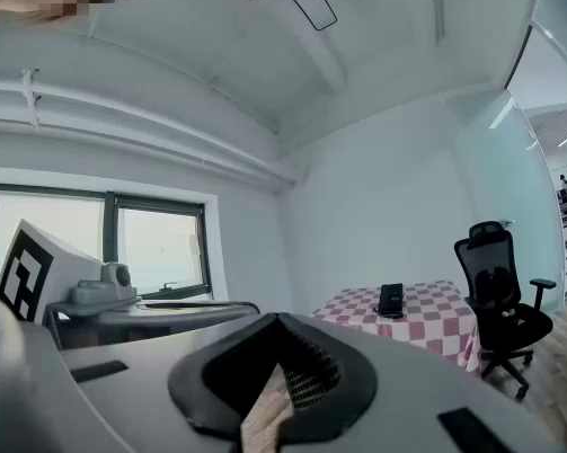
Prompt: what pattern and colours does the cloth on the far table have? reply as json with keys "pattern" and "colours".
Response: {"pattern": "checked", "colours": ["pink", "white"]}

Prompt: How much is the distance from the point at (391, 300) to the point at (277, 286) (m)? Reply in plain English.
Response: A string stretched from the point at (391, 300) to the point at (277, 286) would measure 1.50m.

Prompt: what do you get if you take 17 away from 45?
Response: 28

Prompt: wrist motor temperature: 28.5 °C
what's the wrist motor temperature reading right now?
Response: 28.5 °c

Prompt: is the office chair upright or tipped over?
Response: the office chair is upright.

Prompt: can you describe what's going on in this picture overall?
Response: it's a wide, fisheye-style view of a plain room with pale walls, with dark gripper jaws over a grey surface in the foreground. there's a window on the left, and further back on the right a covered table with a black item on it and an office chair beside it. pipes run along the wall near the ceiling.

